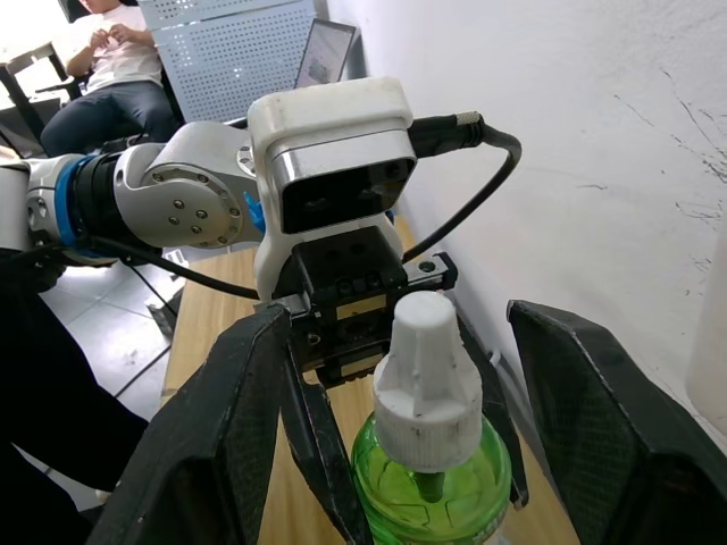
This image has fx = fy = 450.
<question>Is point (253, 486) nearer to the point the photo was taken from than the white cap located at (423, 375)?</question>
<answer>yes</answer>
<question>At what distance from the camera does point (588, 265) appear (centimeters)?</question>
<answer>25.0 cm</answer>
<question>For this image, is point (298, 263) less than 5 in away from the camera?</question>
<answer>no</answer>
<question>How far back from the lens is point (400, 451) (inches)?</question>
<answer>4.0 in</answer>
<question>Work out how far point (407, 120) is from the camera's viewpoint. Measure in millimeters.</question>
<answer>123 mm</answer>
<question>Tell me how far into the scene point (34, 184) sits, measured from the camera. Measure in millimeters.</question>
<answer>232 mm</answer>
